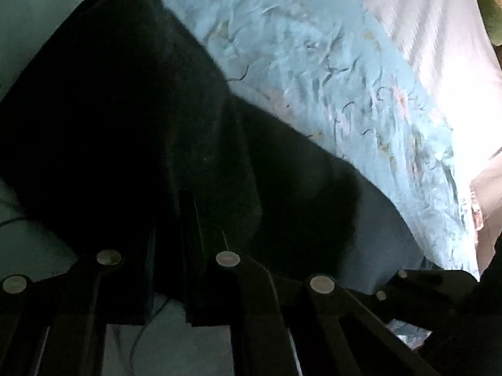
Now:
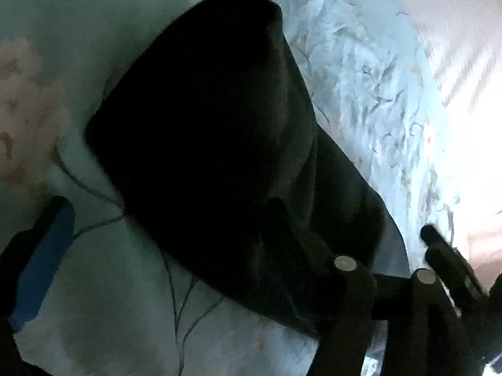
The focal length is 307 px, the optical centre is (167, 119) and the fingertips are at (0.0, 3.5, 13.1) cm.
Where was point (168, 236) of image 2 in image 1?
[69, 232]
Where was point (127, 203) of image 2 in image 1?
[23, 203]
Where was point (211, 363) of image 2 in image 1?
out of view
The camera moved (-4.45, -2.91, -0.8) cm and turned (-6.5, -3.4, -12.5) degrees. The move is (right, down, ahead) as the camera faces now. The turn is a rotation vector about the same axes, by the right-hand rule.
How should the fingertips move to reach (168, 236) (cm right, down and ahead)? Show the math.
Match in image 1: (69, 232)
Lens distortion: too large to triangulate
Estimated depth ≈ 14.1 cm
Right of the camera ≈ 0.1 cm
Down from the camera ≈ 5.6 cm
From the fingertips = (right, down, depth) - fingertips = (0.1, 5.6, 14.1) - (0.0, 3.5, 13.1) = (0.1, 2.1, 1.0) cm
Would closing now pinch that exact spot? no
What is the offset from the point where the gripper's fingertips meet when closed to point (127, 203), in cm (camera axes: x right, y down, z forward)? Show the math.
Match in image 1: (23, 203)
Lens distortion: too large to triangulate
Estimated depth ≈ 14.3 cm
Right of the camera = (x - centre x) × depth / focal length = (127 - 167) × 14.3 / 307 = -1.9 cm
Down from the camera = (y - centre y) × depth / focal length = (203 - 119) × 14.3 / 307 = 3.9 cm
From the fingertips = (right, down, depth) - fingertips = (-1.9, 3.9, 14.3) - (0.0, 3.5, 13.1) = (-1.9, 0.4, 1.2) cm
Would closing now pinch that exact spot? maybe
